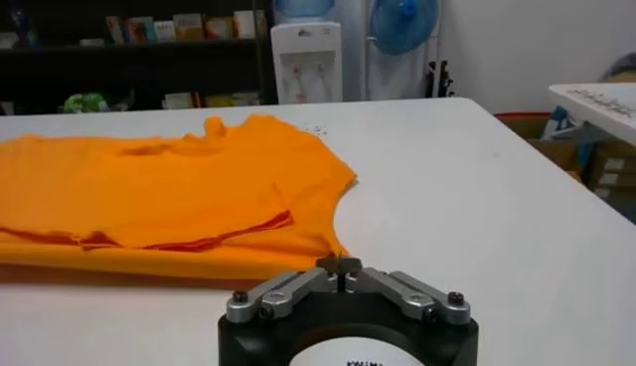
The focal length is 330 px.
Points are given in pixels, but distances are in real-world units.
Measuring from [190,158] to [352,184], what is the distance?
22.7 centimetres

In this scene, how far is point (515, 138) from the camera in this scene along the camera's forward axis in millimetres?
442

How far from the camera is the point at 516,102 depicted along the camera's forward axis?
1828 millimetres

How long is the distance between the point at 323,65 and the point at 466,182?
120.0 cm

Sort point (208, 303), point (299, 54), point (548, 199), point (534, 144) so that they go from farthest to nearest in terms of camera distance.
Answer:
1. point (534, 144)
2. point (299, 54)
3. point (548, 199)
4. point (208, 303)

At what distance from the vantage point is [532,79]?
1.76m

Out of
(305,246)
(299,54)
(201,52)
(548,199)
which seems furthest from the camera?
(201,52)

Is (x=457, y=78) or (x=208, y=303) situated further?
(x=457, y=78)

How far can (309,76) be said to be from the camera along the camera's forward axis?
1454 mm

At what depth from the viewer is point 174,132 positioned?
54.7 cm

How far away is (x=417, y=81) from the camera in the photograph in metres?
1.78

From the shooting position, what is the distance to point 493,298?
21.9 centimetres

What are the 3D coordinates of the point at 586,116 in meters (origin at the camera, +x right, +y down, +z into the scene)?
(0.343, -0.090, 0.422)

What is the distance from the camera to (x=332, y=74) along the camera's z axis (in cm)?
144.4

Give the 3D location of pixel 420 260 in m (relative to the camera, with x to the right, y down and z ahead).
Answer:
(0.077, 0.057, 0.255)

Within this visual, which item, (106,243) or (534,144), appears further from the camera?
(534,144)

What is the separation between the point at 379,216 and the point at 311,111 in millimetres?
343

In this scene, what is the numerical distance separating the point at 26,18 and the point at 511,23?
2.37 metres

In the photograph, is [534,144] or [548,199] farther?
[534,144]

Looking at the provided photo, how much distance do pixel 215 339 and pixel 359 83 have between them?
68.55 inches

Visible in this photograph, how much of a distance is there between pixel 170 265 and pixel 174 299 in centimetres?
2.6

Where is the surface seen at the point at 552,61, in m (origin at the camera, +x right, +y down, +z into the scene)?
(1.209, -0.658, 1.713)

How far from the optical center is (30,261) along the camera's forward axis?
0.26 metres
